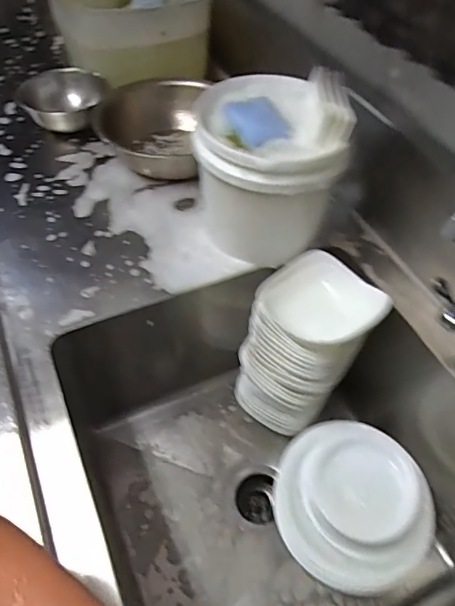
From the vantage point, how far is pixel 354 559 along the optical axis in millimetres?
657

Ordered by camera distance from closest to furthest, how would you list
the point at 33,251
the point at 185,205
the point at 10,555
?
the point at 10,555 → the point at 33,251 → the point at 185,205

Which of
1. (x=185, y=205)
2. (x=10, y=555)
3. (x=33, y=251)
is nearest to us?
(x=10, y=555)

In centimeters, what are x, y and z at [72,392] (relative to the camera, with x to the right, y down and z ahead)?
(-24.6, 14.1, 75.7)

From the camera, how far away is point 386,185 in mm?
839

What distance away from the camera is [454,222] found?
413 millimetres

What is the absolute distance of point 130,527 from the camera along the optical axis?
2.565 ft

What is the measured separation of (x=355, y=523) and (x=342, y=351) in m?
0.24

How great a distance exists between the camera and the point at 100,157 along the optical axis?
2.924 feet

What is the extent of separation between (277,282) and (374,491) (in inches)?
13.05

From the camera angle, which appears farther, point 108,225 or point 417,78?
point 417,78

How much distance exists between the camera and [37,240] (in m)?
0.76

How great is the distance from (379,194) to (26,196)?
2.019 ft

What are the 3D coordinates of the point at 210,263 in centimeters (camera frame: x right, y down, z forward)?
(-2.5, -5.9, 71.5)

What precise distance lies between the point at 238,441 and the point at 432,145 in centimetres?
61.8

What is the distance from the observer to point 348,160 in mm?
631

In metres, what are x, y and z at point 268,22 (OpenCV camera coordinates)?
(0.077, -0.533, 0.908)

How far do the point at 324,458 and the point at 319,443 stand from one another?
0.086 feet

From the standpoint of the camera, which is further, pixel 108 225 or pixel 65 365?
pixel 108 225

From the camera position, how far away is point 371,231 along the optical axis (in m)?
0.80

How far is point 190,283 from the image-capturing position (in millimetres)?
706

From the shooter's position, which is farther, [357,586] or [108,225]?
[108,225]

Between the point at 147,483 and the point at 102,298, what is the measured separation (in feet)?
1.16
